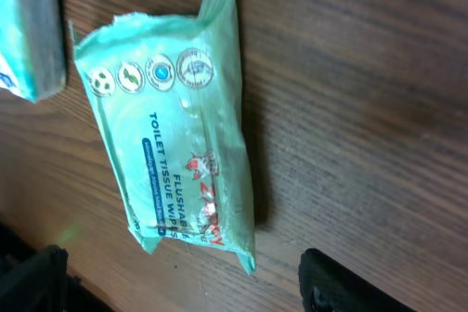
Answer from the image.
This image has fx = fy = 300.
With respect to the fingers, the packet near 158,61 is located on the left.
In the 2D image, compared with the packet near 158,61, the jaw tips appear lower.
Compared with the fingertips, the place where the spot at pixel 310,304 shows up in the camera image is lower.
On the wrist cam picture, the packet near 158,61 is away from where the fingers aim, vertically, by 5.6 centimetres up.
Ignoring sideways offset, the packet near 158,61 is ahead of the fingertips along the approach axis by 4.3 centimetres.
